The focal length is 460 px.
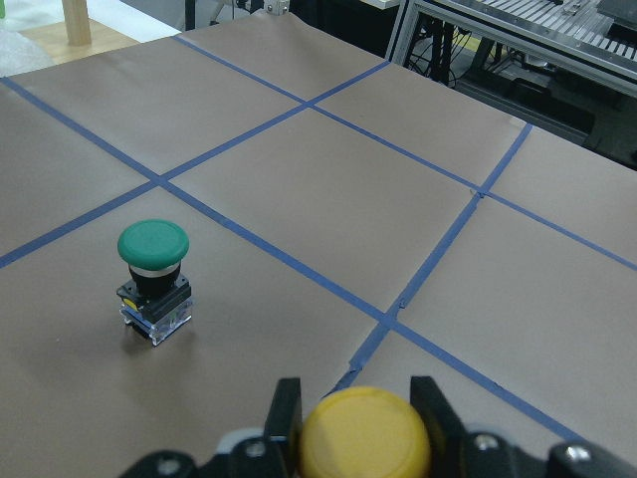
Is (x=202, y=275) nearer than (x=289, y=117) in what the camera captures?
Yes

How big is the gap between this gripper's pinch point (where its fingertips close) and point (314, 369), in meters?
0.156

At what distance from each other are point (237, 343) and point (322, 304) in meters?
0.074

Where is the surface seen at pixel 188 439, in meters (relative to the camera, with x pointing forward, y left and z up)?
(0.264, 0.075, -0.115)

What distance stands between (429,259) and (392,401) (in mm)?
290

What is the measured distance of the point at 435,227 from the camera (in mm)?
453

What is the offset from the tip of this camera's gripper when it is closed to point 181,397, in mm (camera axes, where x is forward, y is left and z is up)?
(121, 96, -39)

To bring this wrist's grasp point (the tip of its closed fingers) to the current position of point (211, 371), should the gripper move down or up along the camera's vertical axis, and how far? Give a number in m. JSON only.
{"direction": "down", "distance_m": 0.028}

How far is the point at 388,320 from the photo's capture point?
0.357 m

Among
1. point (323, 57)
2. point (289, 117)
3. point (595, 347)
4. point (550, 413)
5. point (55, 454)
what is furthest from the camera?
point (323, 57)

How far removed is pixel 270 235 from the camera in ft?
1.311

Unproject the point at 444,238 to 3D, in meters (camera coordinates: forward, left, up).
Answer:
(0.443, -0.118, 0.001)

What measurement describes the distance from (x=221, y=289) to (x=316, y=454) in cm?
23.4

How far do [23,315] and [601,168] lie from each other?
0.666 metres

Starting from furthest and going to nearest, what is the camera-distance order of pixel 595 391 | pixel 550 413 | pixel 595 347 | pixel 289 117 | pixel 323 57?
pixel 323 57, pixel 289 117, pixel 595 347, pixel 595 391, pixel 550 413

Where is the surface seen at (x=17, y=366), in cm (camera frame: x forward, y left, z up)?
(27.5, 18.1, -7.6)

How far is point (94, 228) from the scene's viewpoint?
1.203 feet

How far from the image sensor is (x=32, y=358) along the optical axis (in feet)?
0.921

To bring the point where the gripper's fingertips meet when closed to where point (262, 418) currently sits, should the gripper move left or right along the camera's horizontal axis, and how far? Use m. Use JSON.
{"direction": "left", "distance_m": 0.047}

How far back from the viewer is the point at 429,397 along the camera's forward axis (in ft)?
0.459

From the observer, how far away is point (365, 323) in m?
0.350

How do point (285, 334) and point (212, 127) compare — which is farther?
point (212, 127)

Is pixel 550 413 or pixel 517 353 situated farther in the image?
pixel 517 353

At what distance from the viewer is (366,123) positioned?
1.903ft

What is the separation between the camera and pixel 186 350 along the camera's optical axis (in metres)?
0.305

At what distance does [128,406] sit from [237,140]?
0.305 m

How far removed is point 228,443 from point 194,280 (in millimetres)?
126
